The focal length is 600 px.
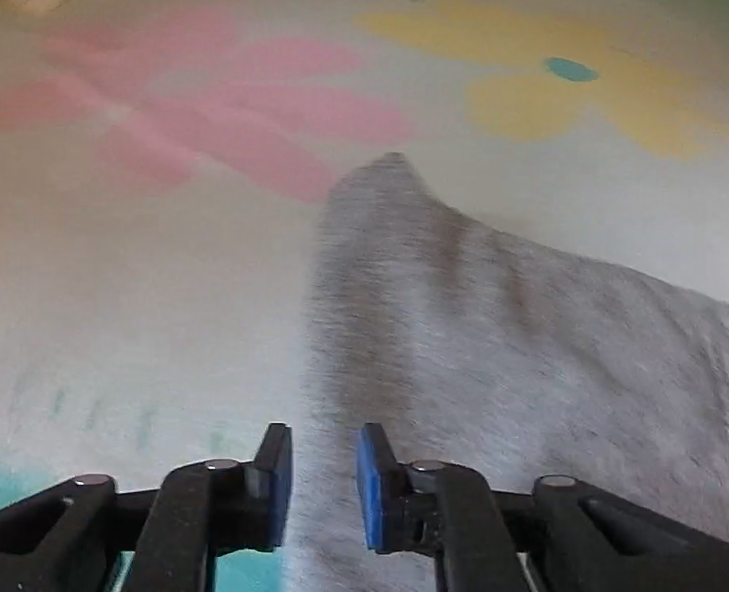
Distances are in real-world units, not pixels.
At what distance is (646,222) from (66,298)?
31.3 cm

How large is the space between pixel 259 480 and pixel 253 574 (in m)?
0.093

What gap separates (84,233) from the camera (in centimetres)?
25.9

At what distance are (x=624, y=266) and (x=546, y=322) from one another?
0.226 feet

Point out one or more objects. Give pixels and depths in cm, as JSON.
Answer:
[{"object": "pants", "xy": [603, 370], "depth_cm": 25.3}]

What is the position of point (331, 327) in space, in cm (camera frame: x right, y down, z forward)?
(-1.4, 1.3, 24.8)

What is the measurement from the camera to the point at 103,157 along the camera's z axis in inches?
11.56

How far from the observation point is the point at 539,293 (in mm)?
277

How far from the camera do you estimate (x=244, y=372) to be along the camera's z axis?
0.748ft

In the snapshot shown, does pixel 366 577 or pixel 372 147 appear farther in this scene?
pixel 372 147

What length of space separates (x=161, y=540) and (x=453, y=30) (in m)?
0.452

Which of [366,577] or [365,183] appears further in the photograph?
[365,183]

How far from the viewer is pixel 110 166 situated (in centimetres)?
28.9

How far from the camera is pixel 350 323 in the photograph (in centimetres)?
25.1

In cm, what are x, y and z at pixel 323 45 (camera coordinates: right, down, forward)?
(-2.7, -17.7, 39.4)

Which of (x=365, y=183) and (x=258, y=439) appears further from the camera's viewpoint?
(x=365, y=183)

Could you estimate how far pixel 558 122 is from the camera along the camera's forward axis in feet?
1.239

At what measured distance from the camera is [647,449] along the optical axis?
227 mm
